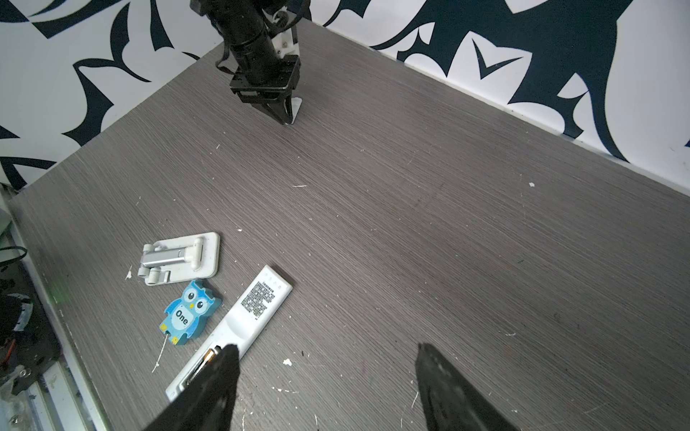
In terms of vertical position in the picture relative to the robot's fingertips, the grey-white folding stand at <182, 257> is further up.
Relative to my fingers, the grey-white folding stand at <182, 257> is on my left.
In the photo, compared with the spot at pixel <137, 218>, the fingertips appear lower.
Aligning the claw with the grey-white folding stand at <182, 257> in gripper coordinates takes 207 mm to the left and 117 mm down.
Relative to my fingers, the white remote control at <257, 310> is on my left.
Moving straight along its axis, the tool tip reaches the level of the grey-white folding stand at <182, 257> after 229 mm.
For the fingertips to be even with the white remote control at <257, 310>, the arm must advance 169 mm.
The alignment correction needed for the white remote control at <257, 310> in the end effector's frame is 90 mm to the left and 153 mm down.
